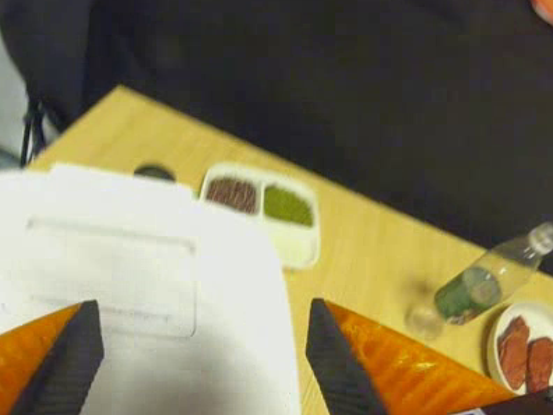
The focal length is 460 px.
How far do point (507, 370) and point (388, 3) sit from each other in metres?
0.573

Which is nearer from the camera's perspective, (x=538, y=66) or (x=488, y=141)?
(x=538, y=66)

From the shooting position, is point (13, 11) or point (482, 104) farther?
point (13, 11)

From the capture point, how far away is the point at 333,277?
0.562m

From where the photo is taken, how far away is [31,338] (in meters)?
0.117

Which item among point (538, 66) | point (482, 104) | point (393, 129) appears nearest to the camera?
point (538, 66)

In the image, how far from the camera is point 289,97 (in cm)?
64.0

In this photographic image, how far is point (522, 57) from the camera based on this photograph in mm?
462

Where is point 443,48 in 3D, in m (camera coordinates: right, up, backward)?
(0.213, 0.210, -0.491)

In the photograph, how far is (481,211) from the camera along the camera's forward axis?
67.6cm

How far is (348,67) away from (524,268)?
363mm

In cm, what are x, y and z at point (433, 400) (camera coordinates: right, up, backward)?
(4.0, -5.5, -9.6)

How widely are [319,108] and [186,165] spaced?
21.5 cm

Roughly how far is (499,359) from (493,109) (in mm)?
382

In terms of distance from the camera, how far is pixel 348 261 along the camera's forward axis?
1.944 ft

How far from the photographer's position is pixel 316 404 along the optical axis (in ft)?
1.391

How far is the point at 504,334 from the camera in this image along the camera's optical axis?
0.576m

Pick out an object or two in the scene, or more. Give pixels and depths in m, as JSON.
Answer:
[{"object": "table", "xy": [369, 246], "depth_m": 0.626}]
